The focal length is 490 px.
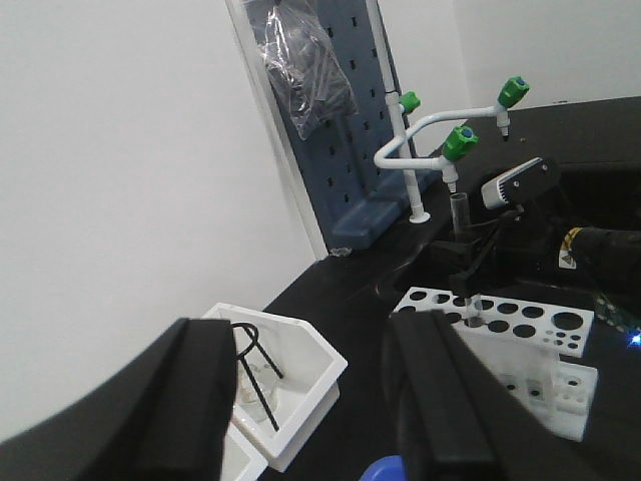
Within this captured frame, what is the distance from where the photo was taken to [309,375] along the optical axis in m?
0.704

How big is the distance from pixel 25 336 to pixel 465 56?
4.548 ft

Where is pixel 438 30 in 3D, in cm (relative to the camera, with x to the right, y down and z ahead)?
(36.1, -54.4, 142.5)

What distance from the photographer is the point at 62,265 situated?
0.668 meters

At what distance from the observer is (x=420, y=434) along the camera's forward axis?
90mm

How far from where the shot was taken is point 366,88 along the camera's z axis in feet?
3.686

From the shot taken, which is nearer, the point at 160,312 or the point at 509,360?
the point at 509,360

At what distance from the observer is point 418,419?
0.092 metres

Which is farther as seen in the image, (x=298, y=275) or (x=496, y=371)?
(x=298, y=275)

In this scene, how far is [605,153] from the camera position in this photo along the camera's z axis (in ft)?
3.519

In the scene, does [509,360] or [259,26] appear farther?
[259,26]

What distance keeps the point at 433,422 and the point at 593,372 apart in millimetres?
607

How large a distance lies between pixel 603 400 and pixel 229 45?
75.4 centimetres

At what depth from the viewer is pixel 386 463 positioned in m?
0.535

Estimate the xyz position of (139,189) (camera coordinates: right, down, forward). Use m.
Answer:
(-0.260, -0.046, 0.749)

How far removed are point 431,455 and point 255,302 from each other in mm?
873

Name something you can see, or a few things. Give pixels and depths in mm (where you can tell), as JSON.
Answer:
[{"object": "blue pegboard", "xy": [332, 124]}, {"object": "test tube", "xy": [461, 216]}, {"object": "rack", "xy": [511, 337], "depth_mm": 556}]

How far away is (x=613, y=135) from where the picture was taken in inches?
44.90
